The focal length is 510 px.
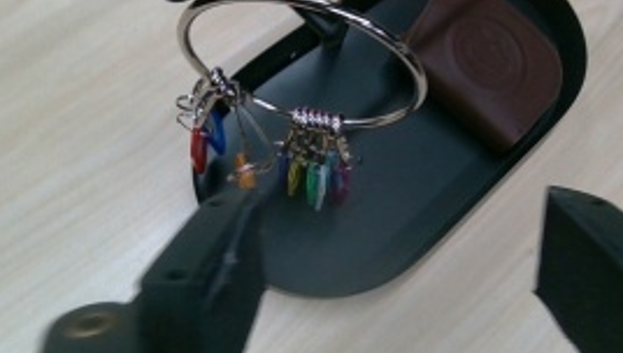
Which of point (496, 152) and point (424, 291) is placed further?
point (496, 152)

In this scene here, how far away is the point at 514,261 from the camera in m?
0.318

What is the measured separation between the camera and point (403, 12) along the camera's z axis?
35.9 cm

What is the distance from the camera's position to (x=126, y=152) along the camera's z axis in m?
0.311

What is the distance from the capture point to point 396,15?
35.8cm

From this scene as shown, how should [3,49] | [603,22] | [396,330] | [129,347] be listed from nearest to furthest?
[129,347] → [396,330] → [3,49] → [603,22]

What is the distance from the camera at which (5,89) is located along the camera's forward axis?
12.32 inches

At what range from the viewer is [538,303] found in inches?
12.26

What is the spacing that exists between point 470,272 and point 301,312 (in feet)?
0.362

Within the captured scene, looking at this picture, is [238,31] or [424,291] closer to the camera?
[424,291]

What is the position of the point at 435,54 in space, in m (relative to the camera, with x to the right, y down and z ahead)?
(0.079, -0.077, 0.317)

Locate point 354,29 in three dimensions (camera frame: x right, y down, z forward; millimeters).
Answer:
(31, -102, 350)

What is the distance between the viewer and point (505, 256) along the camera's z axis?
1.043 ft

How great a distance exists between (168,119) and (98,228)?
7.6 centimetres

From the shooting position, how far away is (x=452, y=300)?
1.004 ft

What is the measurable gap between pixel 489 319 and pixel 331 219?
117 millimetres

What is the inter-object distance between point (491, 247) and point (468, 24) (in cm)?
14.7
